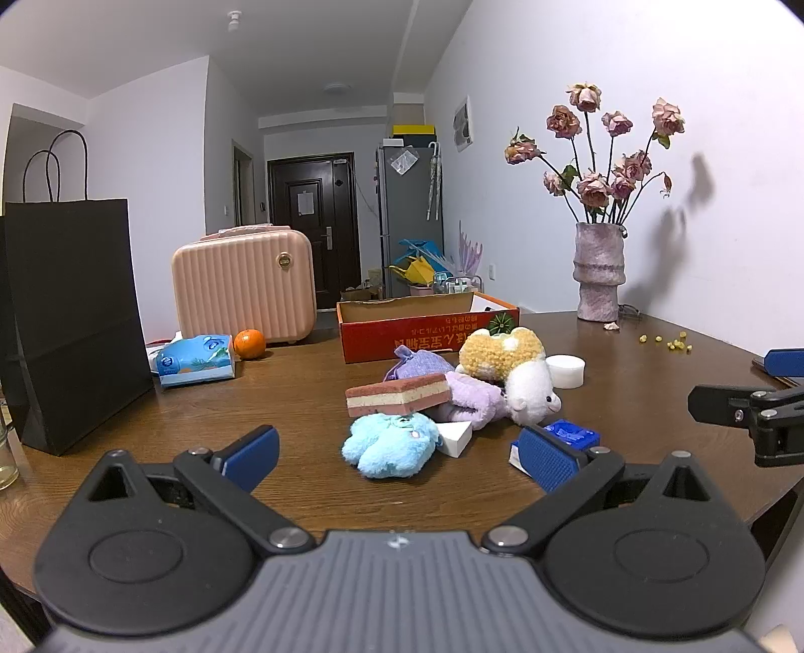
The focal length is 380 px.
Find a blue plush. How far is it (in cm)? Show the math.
Pixel: (386, 445)
Edges: (342, 446), (435, 445)
Size in the image = √((435 - 342)² + (446 - 445)²) = 93 px
Actual size ≈ 8.6 cm
Distance = focal length × actual size / size in the image = 380 × 8.6 / 93 = 35.1 cm
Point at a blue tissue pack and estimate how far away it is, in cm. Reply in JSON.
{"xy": [199, 359], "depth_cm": 54.5}
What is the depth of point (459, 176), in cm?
259.4
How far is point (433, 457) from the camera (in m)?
0.350
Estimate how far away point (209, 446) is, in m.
0.372
